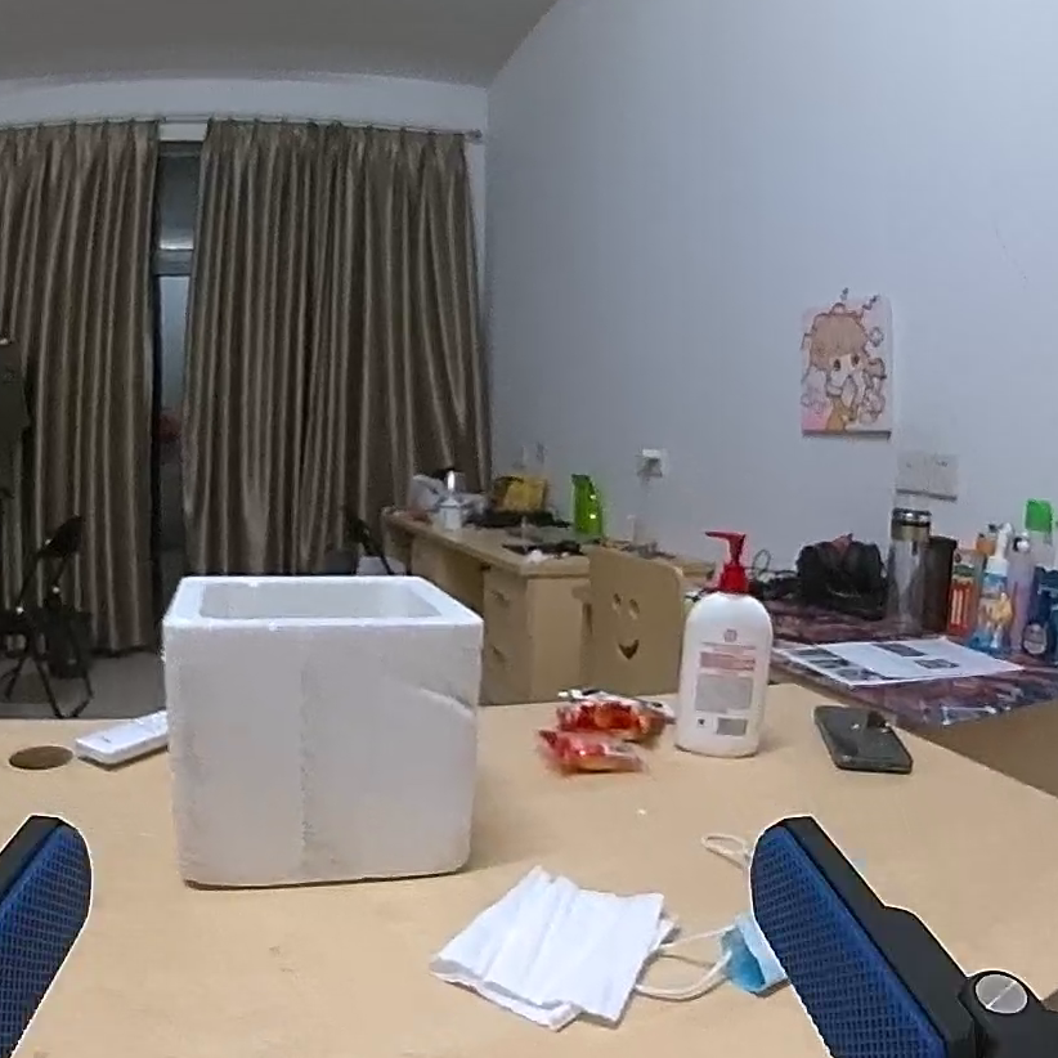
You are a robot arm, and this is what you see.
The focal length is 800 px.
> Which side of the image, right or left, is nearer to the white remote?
Left
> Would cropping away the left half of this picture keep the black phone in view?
Yes
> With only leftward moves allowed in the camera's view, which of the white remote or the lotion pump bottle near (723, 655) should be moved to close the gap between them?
The lotion pump bottle
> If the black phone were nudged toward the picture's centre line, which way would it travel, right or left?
Left
